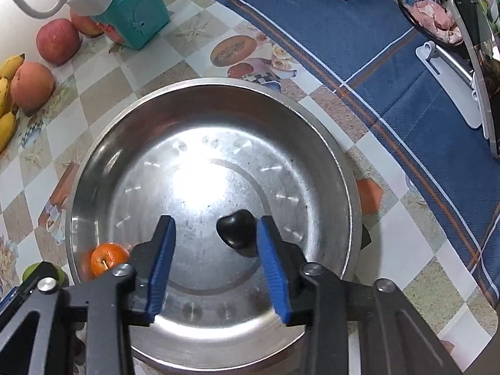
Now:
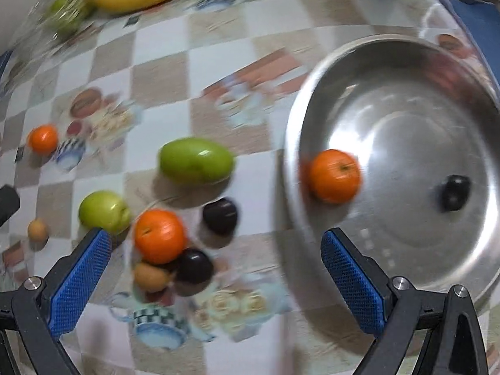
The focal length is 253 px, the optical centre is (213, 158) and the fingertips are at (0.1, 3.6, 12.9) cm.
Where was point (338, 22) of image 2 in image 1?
[107, 107]
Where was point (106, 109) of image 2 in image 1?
[1, 250]
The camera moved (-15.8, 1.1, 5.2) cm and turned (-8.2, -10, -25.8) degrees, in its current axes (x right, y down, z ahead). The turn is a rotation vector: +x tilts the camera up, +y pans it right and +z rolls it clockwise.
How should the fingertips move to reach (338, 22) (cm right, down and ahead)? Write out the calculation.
Same point in image 1: (107, 107)
Lens distortion: too large to triangulate
Depth ≈ 21.0 cm
Right of the camera ≈ 12.8 cm
Down from the camera ≈ -14.0 cm
From the fingertips = (right, down, depth) - fingertips = (12.8, -14.0, 21.0) - (0.1, 3.6, 12.9) = (12.7, -17.6, 8.1) cm
Is that point where the fingertips would close? no
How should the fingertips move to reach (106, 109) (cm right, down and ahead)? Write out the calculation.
Same point in image 1: (1, 250)
Lens distortion: too large to triangulate
Depth ≈ 24.9 cm
Right of the camera ≈ -11.5 cm
Down from the camera ≈ -5.2 cm
From the fingertips = (right, down, depth) - fingertips = (-11.5, -5.2, 24.9) - (0.1, 3.6, 12.9) = (-11.6, -8.8, 12.0) cm
Is that point where the fingertips would close? no
